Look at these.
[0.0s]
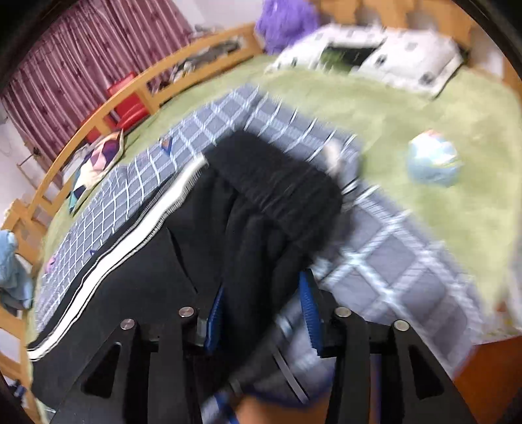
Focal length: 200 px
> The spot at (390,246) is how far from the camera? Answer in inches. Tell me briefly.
Close to 4.7 inches.
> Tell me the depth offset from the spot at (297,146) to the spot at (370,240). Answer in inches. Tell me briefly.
Something like -3.7 inches.
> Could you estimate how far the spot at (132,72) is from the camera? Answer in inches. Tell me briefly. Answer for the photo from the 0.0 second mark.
Approximately 54.6 inches.
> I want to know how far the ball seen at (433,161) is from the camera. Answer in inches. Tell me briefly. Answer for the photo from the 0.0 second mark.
The camera is 5.1 inches from the ball seen at (433,161).
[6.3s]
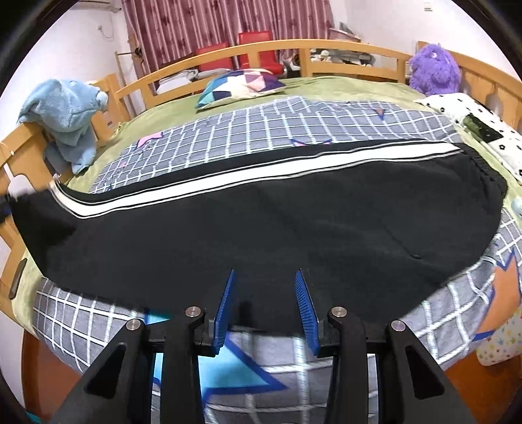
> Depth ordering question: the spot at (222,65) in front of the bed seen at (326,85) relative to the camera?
Nope.
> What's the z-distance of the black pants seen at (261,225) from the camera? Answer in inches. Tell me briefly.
8.9 inches or so.
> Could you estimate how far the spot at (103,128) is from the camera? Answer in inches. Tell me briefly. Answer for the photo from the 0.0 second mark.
Somewhere near 28.8 inches.
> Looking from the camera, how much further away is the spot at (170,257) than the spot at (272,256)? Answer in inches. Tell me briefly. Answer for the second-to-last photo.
1.8 inches more distance.
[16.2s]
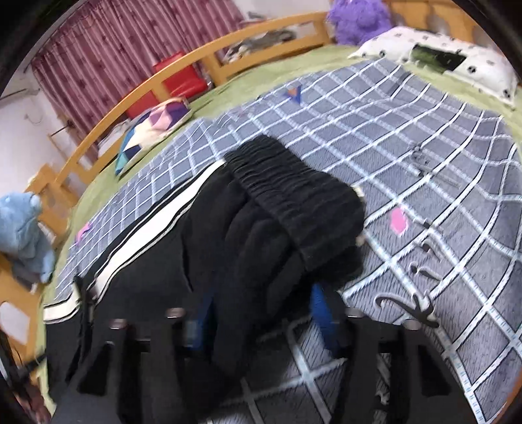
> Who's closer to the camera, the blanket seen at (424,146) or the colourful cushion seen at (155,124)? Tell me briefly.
Pretty sure it's the blanket.
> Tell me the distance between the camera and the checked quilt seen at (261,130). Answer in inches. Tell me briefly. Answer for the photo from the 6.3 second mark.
Depth: 16.5 inches.
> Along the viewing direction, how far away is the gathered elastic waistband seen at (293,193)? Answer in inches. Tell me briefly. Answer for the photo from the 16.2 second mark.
4.7 inches, roughly.
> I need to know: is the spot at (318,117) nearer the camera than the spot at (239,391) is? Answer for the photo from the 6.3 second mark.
Nope.
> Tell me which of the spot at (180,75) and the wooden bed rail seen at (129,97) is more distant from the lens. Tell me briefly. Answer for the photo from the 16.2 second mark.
The spot at (180,75) sits farther back.
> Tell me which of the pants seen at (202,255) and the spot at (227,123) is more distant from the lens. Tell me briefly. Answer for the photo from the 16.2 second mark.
That would be the spot at (227,123).
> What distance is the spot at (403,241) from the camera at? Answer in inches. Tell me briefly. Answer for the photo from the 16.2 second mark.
The camera is 4.6 inches from the spot at (403,241).
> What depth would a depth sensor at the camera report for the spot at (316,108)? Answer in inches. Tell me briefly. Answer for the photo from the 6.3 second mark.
Looks like 19.6 inches.
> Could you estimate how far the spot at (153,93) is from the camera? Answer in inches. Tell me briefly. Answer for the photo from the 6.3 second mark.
Depth: 36.5 inches.
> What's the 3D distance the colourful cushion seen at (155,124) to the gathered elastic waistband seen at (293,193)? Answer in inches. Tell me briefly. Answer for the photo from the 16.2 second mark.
~26.7 inches
